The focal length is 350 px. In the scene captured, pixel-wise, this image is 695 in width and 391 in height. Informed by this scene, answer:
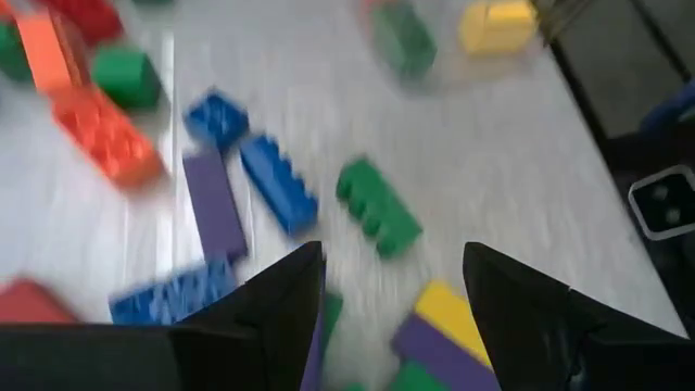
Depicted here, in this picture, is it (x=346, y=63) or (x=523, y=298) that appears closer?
(x=523, y=298)

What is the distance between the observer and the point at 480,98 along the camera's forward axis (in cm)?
31.5

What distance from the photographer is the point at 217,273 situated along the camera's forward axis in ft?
0.65

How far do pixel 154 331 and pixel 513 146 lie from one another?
31.2 centimetres

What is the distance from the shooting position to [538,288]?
0.07 m

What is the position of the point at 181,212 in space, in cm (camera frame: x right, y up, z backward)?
(-11.1, -0.9, -23.1)

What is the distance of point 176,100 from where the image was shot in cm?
26.5

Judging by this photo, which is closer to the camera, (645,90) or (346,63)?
(346,63)

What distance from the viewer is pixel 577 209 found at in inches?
11.12

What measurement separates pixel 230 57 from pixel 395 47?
13.8 centimetres

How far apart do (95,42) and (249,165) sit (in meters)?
0.17

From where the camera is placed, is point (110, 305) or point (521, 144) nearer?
point (110, 305)

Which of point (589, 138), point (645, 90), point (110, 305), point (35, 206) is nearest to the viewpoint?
point (110, 305)

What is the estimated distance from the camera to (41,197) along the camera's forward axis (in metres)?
0.22

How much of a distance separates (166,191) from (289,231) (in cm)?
9.2

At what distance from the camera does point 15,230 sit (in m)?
0.21

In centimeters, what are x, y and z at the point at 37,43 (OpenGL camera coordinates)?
(-20.5, 10.1, -22.8)

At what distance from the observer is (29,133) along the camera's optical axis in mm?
236

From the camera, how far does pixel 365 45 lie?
0.32m

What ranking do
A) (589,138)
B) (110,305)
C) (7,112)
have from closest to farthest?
(110,305) → (7,112) → (589,138)

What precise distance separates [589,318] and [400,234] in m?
0.16

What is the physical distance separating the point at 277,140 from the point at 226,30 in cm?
11.9

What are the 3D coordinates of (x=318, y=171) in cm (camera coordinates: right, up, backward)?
(-2.3, 2.1, -25.9)
